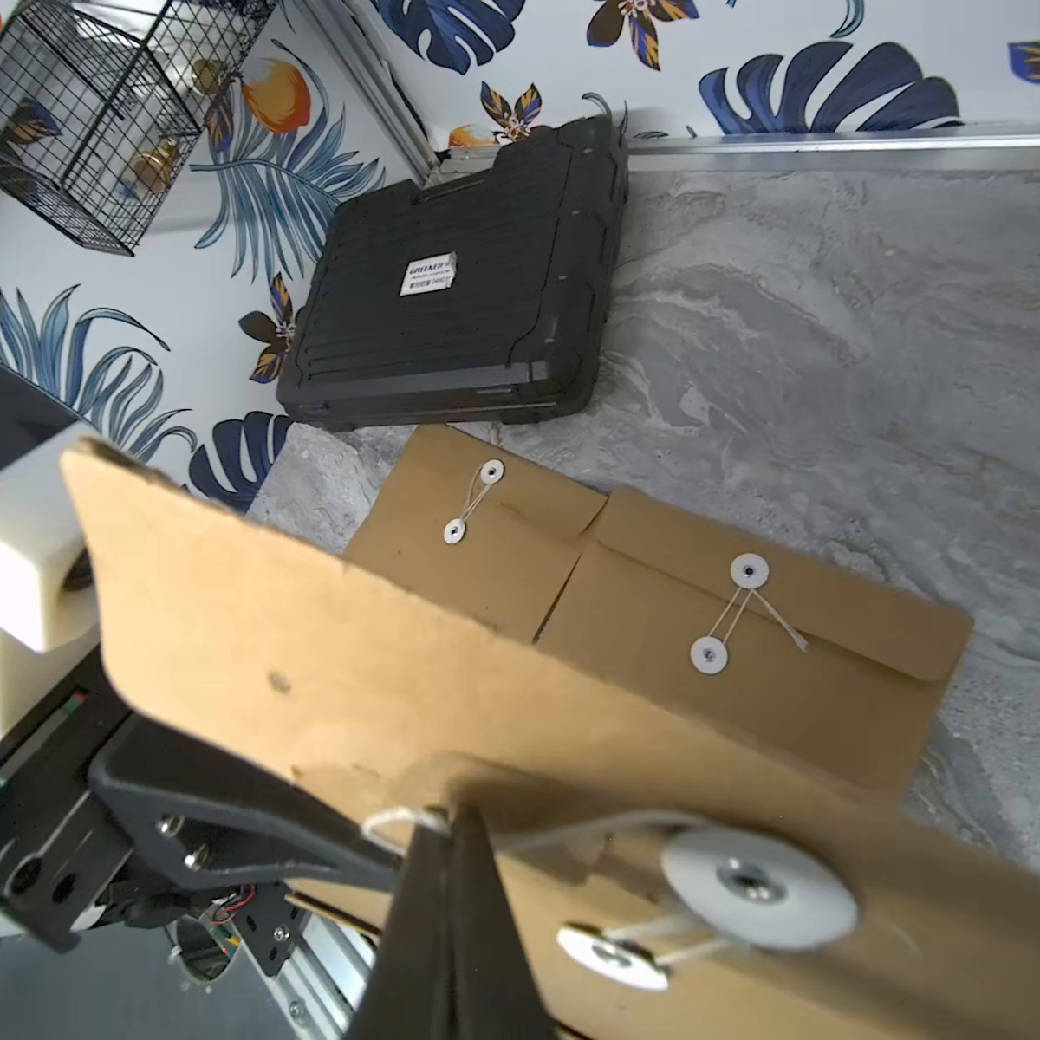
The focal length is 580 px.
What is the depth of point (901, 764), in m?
0.341
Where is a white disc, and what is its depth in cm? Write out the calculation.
Position in the image: (627, 965)
Opposite edges: (557, 934), (667, 984)
Span in pixels = sqrt((667 - 557)^2 + (984 - 934)^2) = 121 px
Physical span ≈ 2.6 cm
Depth = focal length * physical span / span in pixels = 580 * 2.6 / 121 = 12.5 cm
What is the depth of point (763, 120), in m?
0.556
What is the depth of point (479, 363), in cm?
52.1
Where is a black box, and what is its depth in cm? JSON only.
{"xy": [419, 344], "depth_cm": 57.4}
